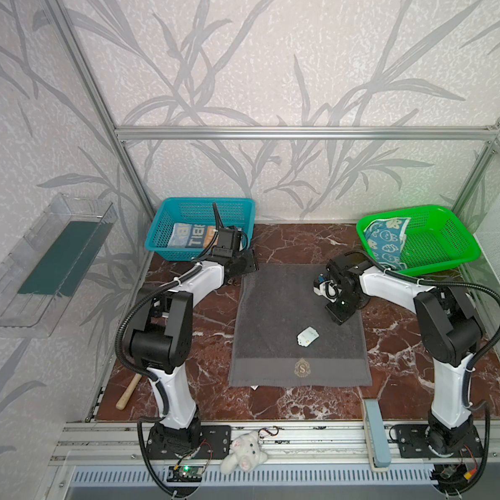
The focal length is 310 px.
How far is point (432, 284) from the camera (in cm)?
57.4
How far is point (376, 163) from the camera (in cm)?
108.3
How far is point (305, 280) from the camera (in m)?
1.045
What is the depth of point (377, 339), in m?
0.930
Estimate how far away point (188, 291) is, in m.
0.555
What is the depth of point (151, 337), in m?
0.515
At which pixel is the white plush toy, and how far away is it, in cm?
(246, 451), 70.7 cm
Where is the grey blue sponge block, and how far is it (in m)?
(380, 446), 0.698 m
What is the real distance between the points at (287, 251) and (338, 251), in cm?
18.9
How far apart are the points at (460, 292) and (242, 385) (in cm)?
59.9
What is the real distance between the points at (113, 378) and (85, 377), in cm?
7.7
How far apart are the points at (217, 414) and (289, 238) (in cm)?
64.0
